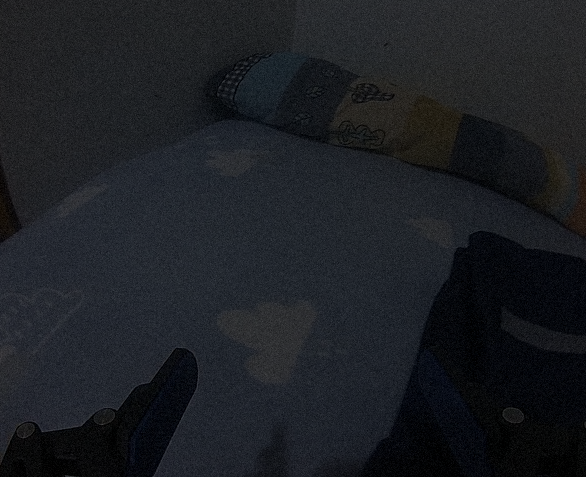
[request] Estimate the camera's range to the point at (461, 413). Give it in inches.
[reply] 2.8 inches
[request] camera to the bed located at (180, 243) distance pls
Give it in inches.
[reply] 17.5 inches
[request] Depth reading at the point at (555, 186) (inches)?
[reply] 21.8 inches
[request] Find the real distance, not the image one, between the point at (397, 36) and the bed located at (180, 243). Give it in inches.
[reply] 41.8 inches
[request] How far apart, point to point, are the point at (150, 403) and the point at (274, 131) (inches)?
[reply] 34.4 inches
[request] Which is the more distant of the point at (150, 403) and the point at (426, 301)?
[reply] the point at (426, 301)
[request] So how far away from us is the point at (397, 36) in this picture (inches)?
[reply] 37.8 inches
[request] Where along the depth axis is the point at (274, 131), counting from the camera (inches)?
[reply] 34.5 inches
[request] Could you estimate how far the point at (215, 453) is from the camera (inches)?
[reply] 8.6 inches
